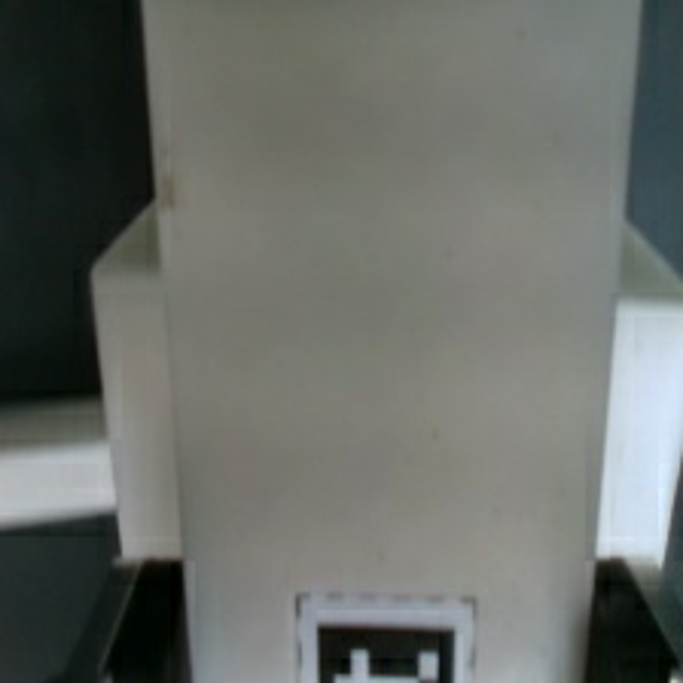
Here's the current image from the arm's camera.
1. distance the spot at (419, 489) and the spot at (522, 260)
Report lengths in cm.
2.4 centimeters
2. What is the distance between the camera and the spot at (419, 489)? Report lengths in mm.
74 millimeters
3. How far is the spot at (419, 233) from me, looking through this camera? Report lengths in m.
0.068 meters
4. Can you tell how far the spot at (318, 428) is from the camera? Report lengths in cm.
7.2 centimeters
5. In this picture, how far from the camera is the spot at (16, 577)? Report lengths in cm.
28.1 centimeters
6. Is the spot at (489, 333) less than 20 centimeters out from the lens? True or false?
True
